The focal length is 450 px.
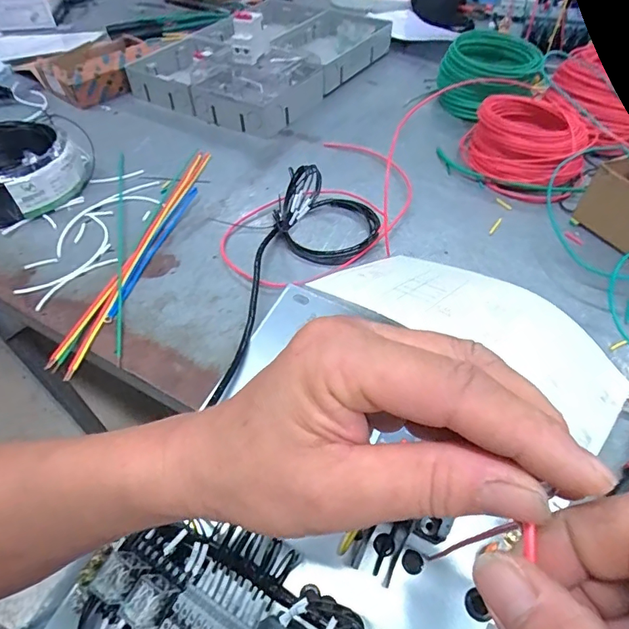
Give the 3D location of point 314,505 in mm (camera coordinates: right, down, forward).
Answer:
(0, 63, 148)

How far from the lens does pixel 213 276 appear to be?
0.591 m

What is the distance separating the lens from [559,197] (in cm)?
69.9

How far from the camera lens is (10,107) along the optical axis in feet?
2.931

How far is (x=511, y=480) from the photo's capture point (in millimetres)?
138

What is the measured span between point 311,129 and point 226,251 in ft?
1.215

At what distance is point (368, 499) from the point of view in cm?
14.7

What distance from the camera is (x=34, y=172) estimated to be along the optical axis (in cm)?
62.6

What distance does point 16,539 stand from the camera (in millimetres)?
211

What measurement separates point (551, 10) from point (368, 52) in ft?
1.455

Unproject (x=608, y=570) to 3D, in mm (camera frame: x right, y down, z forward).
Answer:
(85, 74, 131)

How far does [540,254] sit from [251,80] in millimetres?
560

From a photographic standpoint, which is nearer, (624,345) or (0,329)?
(624,345)

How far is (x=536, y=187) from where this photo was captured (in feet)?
2.249

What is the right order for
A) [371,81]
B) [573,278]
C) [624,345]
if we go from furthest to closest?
[371,81] → [573,278] → [624,345]

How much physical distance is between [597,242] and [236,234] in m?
0.509

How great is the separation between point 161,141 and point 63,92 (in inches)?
9.17

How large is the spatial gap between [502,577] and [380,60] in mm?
1117

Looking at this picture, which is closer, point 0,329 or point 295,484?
point 295,484

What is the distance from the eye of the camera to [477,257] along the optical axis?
0.612 m

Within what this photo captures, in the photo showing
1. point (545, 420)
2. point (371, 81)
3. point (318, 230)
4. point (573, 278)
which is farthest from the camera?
point (371, 81)

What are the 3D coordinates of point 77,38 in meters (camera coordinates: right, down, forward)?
(-0.578, -0.672, 1.105)
